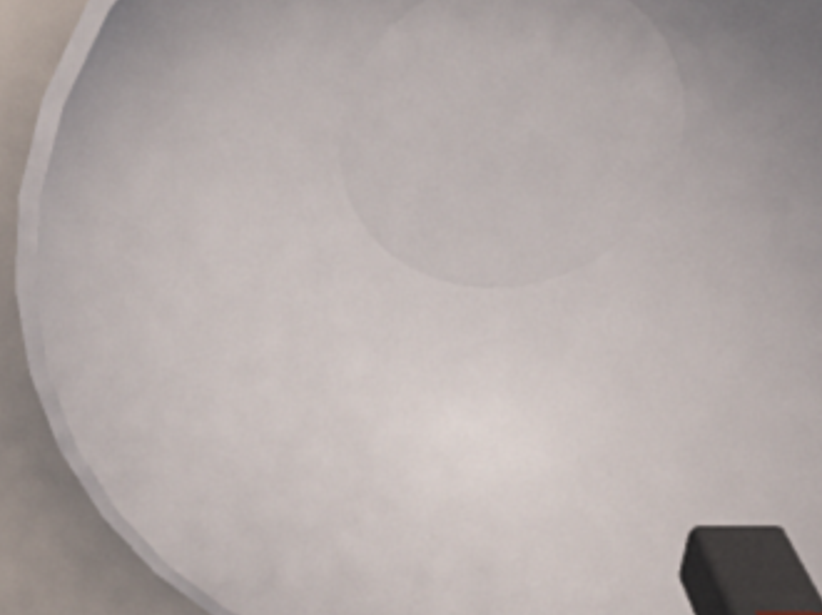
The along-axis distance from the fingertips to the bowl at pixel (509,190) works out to 12.6 centimetres.
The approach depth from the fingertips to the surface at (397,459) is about 10.2 centimetres.
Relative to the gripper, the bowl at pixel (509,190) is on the right.
